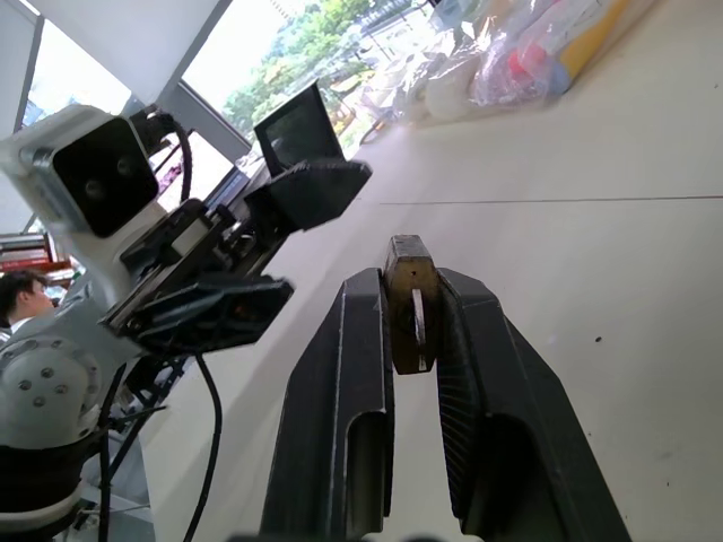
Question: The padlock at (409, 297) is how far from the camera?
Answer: Around 9.0 cm.

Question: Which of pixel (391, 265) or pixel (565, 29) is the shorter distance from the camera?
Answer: Pixel (391, 265).

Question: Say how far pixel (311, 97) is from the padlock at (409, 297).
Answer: Around 110.9 cm.

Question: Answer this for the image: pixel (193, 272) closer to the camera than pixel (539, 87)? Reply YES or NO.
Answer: YES.

